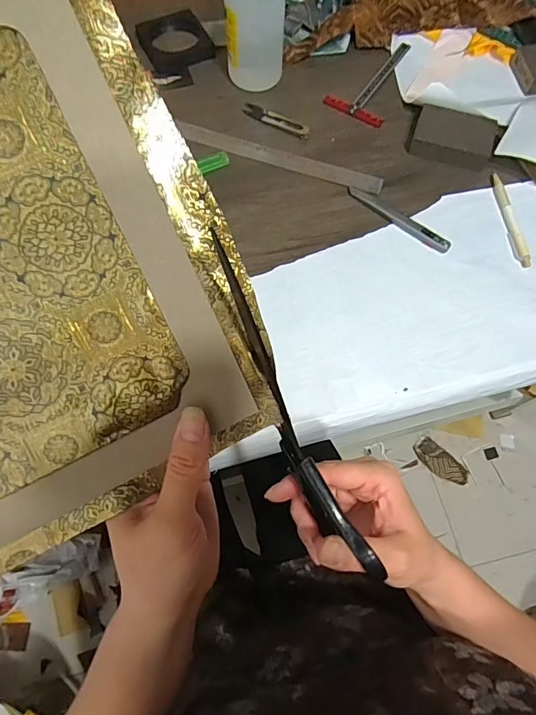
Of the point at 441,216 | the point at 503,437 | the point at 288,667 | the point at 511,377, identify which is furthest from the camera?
the point at 503,437

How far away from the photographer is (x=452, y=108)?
0.579 meters

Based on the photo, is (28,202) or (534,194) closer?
(28,202)

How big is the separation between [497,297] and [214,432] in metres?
0.401

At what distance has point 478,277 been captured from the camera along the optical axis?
51.2cm

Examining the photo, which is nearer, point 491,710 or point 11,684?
point 491,710

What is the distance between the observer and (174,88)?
0.609m

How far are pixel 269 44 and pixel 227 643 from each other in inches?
27.70

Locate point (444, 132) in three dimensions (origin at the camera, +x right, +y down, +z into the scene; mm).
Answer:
(229, -292, 570)

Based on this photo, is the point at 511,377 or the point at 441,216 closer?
the point at 511,377

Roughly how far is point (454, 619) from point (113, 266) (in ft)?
1.100

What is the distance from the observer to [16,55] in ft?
0.638

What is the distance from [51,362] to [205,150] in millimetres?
443

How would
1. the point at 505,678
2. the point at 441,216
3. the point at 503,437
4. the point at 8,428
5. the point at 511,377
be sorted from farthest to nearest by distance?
1. the point at 503,437
2. the point at 441,216
3. the point at 511,377
4. the point at 505,678
5. the point at 8,428

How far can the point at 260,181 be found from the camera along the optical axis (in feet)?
1.836

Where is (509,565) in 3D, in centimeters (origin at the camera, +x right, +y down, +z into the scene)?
(58.2, 50.1, 105.7)

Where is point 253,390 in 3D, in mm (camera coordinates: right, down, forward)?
(-8, 19, 254)

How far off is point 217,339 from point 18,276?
0.101 meters

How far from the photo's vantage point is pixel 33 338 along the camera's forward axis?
0.716 feet

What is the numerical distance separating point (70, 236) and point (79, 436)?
0.334 ft

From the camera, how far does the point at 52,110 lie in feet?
0.657

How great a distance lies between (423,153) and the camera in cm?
57.3

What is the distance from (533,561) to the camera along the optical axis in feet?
3.471
